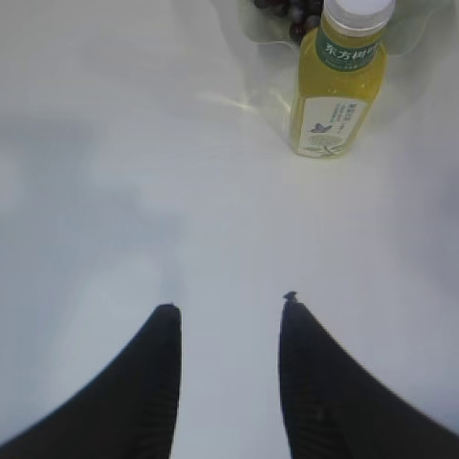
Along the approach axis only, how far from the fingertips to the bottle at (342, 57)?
around 0.223 m
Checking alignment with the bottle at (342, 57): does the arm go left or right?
right
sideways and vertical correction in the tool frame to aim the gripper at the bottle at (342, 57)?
right: 0.075 m, up: 0.057 m
